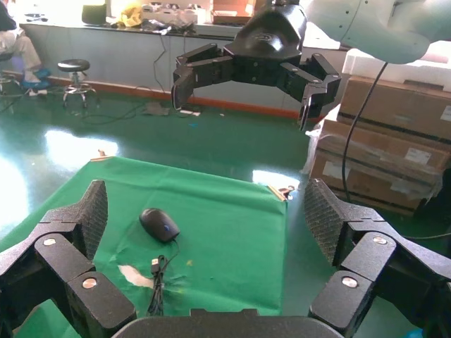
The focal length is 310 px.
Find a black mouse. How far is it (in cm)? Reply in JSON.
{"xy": [160, 223], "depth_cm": 66.2}
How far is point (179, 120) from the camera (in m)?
2.665
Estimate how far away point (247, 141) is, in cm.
239.8
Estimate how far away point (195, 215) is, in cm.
73.0
